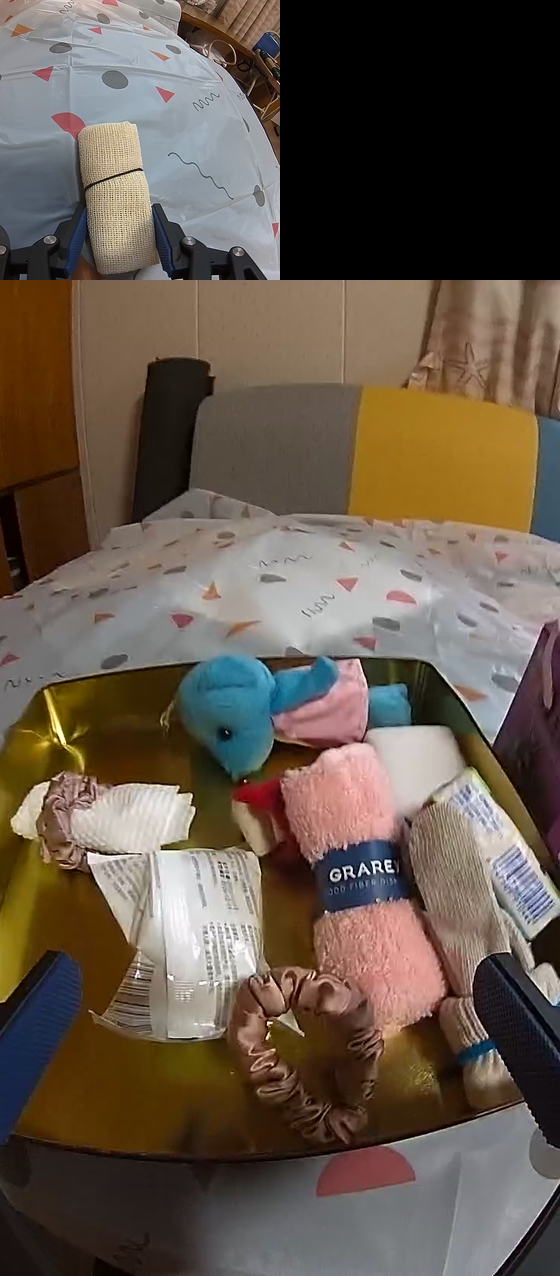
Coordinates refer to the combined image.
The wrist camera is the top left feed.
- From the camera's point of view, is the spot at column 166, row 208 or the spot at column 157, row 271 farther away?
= spot at column 166, row 208
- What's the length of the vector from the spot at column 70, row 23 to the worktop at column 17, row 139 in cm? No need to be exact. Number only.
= 22
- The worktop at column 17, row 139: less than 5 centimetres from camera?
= no
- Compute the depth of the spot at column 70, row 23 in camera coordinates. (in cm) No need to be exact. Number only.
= 22
